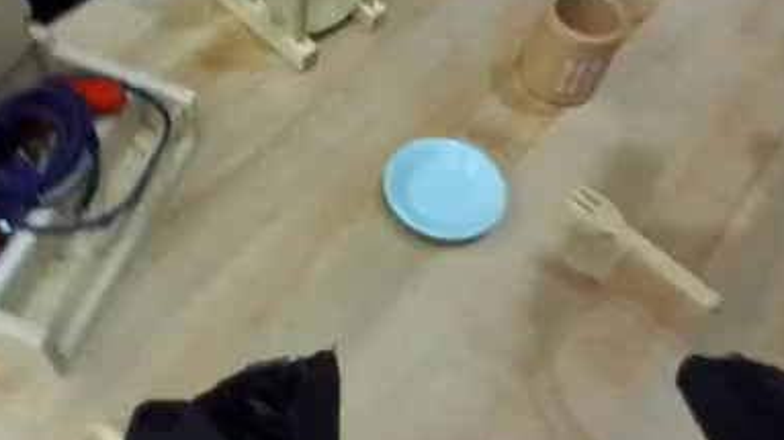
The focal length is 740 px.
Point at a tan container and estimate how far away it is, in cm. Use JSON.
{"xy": [572, 48], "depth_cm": 49.4}
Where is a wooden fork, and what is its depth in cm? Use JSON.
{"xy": [656, 258], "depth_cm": 47.9}
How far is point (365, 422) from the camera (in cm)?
40.7
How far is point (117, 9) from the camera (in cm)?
53.8
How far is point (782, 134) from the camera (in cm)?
54.5
